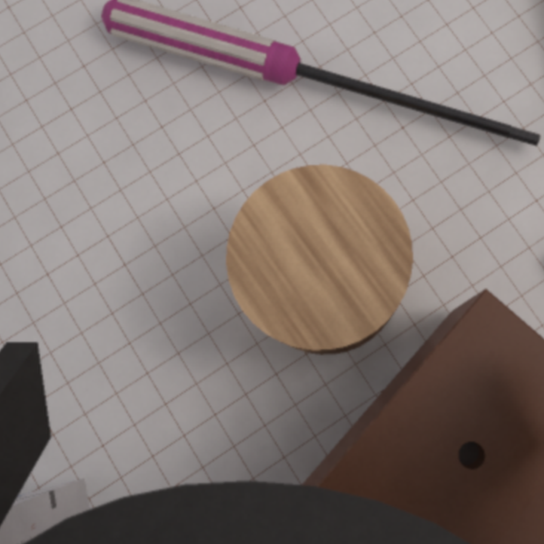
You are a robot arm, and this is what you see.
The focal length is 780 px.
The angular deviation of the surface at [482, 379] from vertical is 90°.
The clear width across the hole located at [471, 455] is 6 mm.
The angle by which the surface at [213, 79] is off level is 0°.
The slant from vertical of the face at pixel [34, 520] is 0°.
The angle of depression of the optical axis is 81°.
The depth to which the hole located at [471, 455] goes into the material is 9 mm.
